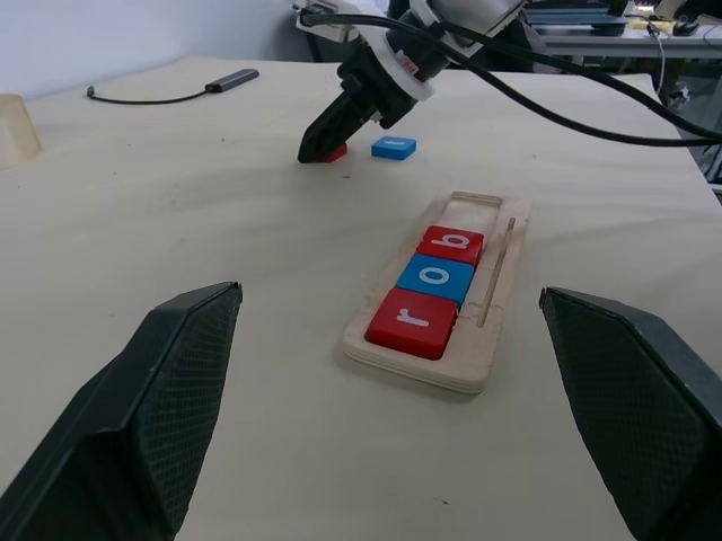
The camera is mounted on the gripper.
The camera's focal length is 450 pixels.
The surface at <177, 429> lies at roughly 6.8 centimeters from the camera.
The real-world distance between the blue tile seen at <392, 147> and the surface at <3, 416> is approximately 33.4 centimeters.
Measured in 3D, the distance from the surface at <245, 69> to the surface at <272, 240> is 54.7 centimeters.
